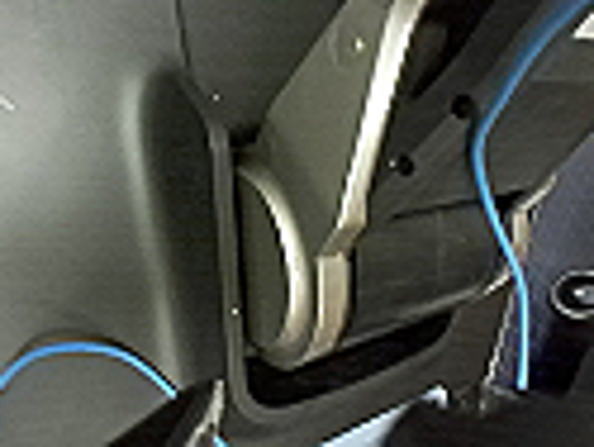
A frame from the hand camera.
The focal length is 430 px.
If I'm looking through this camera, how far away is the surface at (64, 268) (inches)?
From the viewpoint of this photo, the surface at (64, 268) is 9 in away.

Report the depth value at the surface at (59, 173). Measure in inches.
Along the camera's viewing axis, the surface at (59, 173) is 9 in out.

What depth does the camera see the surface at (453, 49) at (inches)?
The depth at the surface at (453, 49) is 7 in.

